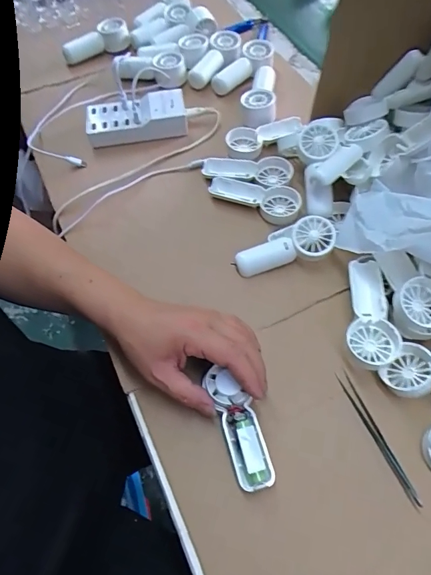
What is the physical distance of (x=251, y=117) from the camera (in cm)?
56.9

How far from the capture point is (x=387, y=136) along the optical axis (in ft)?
1.41

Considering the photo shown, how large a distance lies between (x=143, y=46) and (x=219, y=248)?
0.40 m

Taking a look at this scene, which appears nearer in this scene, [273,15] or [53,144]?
[53,144]

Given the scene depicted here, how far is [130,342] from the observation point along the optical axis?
1.198 ft

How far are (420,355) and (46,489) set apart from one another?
0.38 m

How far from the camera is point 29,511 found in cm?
38.3

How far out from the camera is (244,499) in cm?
37.4

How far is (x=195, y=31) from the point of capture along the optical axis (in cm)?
64.4

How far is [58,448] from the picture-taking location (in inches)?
15.84

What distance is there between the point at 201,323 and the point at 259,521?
7.25 inches

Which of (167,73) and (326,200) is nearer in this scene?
(326,200)

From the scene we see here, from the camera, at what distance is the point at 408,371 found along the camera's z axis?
15.04 inches

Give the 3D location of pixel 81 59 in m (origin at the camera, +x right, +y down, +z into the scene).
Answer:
(-0.218, -0.371, 0.666)

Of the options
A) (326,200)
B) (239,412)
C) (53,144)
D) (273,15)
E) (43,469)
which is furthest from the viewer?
(273,15)

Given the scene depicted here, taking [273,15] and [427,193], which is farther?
[273,15]

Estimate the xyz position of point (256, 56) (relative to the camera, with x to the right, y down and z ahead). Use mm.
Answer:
(61, -341, 606)

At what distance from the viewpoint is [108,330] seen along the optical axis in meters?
0.39

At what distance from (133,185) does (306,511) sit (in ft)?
1.35

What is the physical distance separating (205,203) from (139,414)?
0.26m

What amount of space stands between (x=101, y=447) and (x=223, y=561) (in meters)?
0.15

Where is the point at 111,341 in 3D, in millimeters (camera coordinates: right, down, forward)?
(-101, 53, 398)

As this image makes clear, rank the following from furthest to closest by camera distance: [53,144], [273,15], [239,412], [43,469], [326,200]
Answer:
[273,15]
[53,144]
[326,200]
[43,469]
[239,412]
